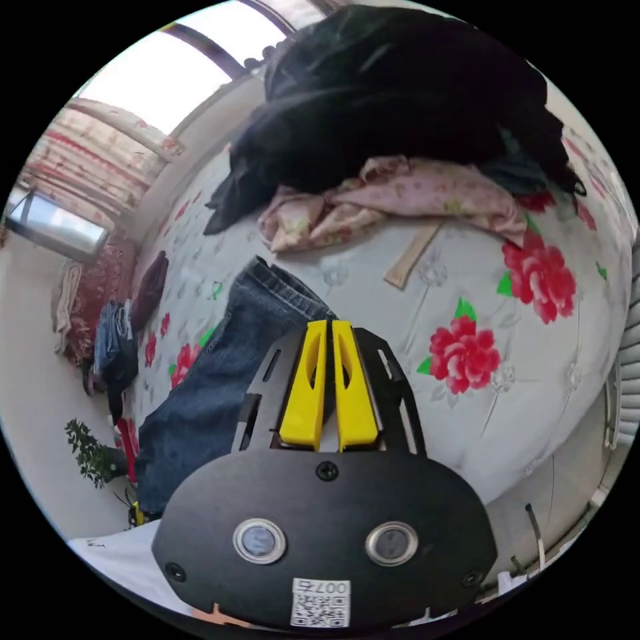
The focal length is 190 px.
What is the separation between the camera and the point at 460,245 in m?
0.18

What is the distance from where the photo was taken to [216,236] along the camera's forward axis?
0.42 metres

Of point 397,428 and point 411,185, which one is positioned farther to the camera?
point 411,185

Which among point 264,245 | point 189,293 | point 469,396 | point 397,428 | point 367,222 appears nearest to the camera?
point 397,428

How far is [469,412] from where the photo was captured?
14.4cm

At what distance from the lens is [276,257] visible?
0.964 ft

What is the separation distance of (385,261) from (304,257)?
117 millimetres

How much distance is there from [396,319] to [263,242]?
256 millimetres

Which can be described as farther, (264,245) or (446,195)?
(264,245)

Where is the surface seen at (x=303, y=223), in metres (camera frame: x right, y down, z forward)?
(-0.026, -0.144, 0.235)

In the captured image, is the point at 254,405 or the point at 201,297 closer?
the point at 254,405

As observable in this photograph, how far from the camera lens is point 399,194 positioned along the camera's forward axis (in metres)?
0.19

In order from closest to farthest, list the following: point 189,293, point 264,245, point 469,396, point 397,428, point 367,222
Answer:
point 397,428 → point 469,396 → point 367,222 → point 264,245 → point 189,293

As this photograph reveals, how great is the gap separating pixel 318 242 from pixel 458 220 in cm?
19.1

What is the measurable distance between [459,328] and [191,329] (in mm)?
480

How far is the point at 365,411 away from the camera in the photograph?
66 mm

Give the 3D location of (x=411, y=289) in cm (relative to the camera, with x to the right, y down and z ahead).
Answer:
(10.0, -4.3, 19.3)

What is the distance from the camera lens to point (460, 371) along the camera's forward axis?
0.16 meters

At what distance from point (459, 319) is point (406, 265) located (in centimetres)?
8.5

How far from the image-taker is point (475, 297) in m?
0.16

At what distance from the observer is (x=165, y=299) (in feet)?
1.63

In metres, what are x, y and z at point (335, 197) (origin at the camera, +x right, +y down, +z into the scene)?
(0.019, -0.191, 0.234)

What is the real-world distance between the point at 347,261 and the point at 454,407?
209 mm
